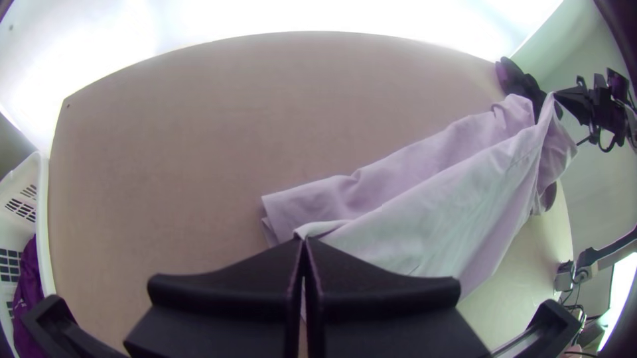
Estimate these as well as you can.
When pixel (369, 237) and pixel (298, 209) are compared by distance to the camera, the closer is pixel (369, 237).
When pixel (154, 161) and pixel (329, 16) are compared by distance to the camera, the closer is pixel (154, 161).
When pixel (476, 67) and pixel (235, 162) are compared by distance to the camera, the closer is pixel (235, 162).
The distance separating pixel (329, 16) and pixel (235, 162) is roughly 37.5 cm.
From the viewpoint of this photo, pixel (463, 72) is 36.8 cm away.
